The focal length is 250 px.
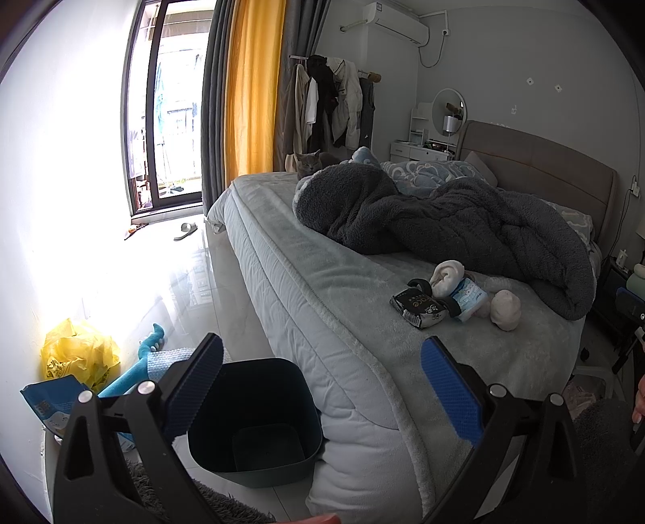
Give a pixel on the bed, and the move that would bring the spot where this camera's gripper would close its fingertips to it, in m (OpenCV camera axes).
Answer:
(306, 282), offset (-0.024, -0.008, 0.300)

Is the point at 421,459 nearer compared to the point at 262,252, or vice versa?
the point at 421,459

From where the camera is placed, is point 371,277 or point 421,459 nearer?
point 421,459

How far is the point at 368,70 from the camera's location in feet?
6.294

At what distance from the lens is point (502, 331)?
0.998 ft

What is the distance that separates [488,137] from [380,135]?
46.09 inches

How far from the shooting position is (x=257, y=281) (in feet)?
1.994

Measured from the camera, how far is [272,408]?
1.754 ft

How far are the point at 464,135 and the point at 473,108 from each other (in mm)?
374

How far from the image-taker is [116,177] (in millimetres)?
1384

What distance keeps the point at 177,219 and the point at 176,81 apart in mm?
1295

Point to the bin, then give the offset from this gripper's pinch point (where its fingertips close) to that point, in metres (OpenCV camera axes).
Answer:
(249, 419), offset (-0.182, 0.357, 0.403)

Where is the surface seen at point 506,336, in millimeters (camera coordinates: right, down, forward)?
(287, 107, 292)

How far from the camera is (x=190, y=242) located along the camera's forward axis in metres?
1.492

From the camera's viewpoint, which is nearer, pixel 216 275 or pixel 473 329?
pixel 473 329

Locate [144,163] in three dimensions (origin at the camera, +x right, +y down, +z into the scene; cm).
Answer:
(-160.2, -94.6, 168.9)

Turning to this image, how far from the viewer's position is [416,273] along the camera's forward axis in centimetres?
46.5

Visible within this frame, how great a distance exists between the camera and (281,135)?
1753 mm

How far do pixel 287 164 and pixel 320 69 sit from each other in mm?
850
